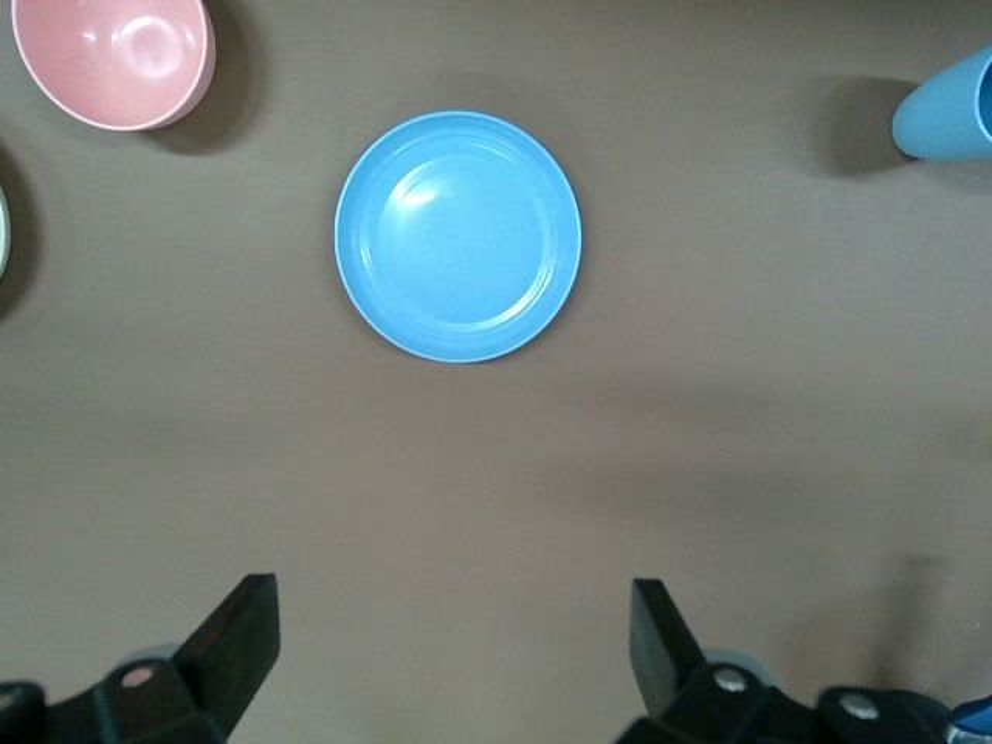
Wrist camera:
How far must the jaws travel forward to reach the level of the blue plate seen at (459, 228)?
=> About 13.9 in.
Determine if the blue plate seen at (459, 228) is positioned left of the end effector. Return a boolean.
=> True
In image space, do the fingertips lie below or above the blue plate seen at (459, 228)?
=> Below.
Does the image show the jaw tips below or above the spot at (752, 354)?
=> Below.
